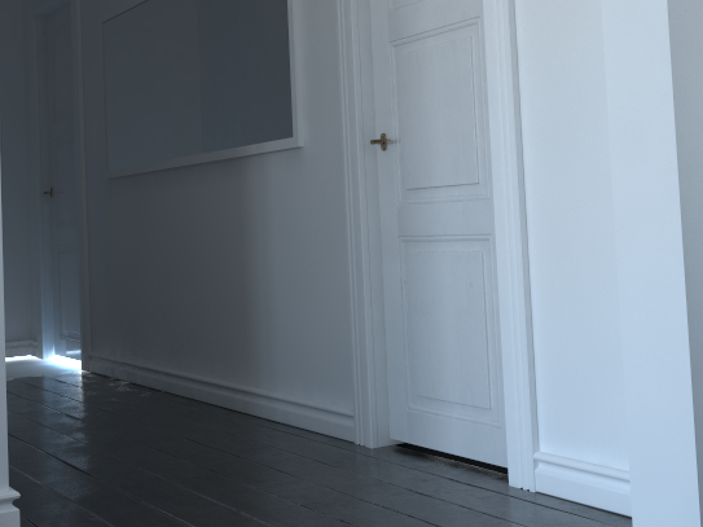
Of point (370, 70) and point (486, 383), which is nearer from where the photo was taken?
point (486, 383)

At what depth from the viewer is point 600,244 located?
3.21 metres

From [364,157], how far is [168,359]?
7.24 ft

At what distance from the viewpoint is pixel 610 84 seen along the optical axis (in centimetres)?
285

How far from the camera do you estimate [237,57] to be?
5.09m

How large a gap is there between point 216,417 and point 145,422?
0.31 meters

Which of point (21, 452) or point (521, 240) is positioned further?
point (21, 452)

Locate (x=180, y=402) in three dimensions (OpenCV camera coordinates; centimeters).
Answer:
(-83, 66, 565)

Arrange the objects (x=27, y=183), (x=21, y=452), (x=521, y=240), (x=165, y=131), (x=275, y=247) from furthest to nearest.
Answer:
(x=27, y=183) → (x=165, y=131) → (x=275, y=247) → (x=21, y=452) → (x=521, y=240)

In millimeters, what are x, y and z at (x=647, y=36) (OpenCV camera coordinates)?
(723, -551, 2721)

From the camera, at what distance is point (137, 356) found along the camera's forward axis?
21.0 feet

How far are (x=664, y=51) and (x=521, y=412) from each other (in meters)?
1.29

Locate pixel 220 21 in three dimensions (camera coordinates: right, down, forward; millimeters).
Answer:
(-608, -1123, 5225)

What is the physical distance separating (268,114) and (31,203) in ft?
12.3

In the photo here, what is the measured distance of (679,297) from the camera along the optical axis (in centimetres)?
271

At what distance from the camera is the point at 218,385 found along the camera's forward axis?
5440 millimetres

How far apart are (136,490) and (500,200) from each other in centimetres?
151

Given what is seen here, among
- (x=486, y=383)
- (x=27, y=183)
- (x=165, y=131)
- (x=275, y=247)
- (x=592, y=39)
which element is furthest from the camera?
(x=27, y=183)

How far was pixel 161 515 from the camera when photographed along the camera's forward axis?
3.47 meters

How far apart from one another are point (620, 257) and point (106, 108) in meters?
4.39

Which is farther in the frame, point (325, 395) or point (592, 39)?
point (325, 395)

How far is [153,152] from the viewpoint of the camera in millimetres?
6018

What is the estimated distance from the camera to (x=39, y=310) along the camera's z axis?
7908 millimetres
